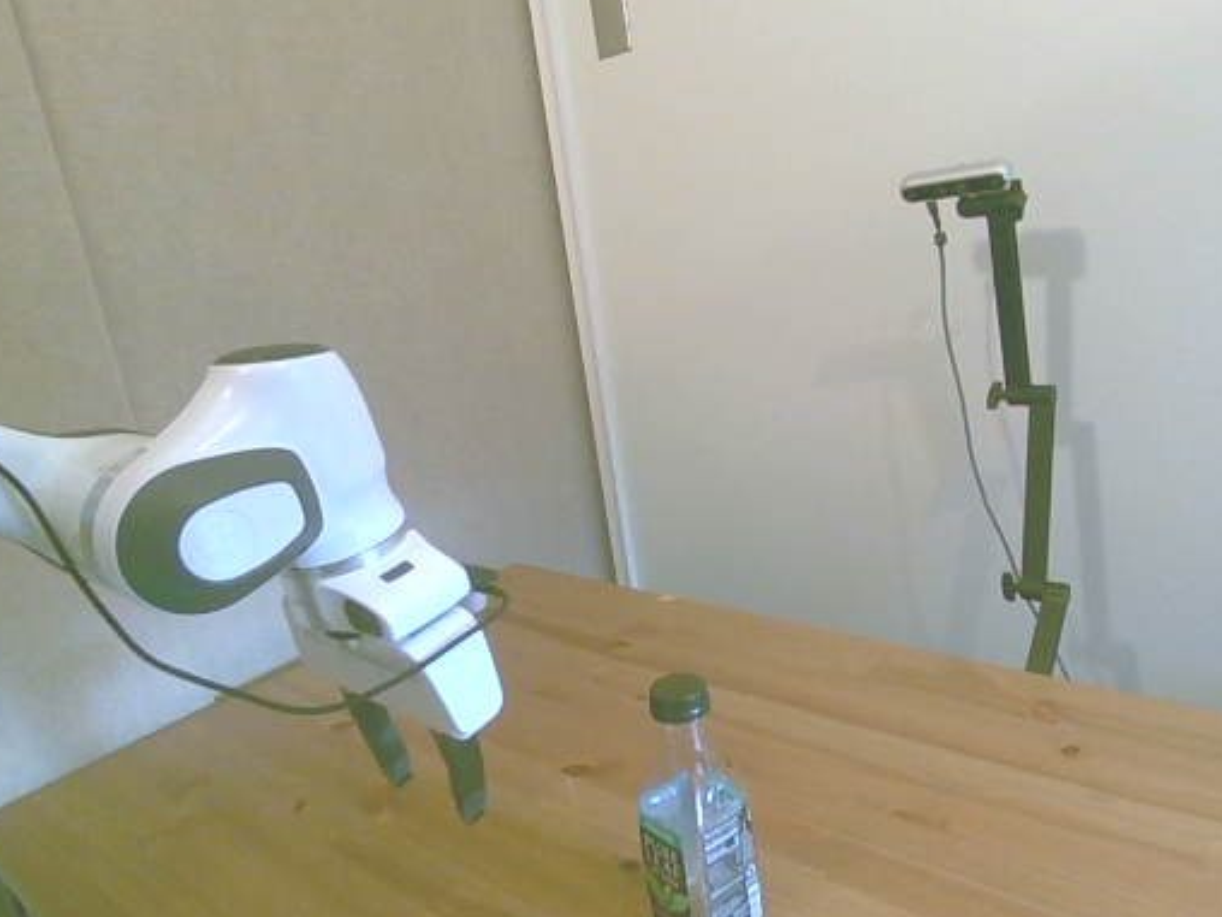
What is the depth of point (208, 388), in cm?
54.4
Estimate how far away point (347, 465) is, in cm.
56.9
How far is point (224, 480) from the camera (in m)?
0.503
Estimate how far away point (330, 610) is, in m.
0.585
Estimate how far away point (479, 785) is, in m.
0.653
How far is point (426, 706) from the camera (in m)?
0.601
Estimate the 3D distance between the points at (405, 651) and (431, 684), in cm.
2.6
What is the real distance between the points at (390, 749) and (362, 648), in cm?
11.1
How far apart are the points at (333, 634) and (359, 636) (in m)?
0.021
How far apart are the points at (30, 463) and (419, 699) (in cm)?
26.5
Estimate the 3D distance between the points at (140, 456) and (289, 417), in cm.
7.9
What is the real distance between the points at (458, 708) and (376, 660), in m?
0.083
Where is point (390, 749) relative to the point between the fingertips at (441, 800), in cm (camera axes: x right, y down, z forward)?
-4.0, -3.4, 1.1
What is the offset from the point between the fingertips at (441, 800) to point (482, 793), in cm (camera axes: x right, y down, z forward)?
3.7, -1.9, -3.8
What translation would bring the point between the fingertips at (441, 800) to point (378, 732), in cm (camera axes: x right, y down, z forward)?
-4.7, -4.9, 0.2
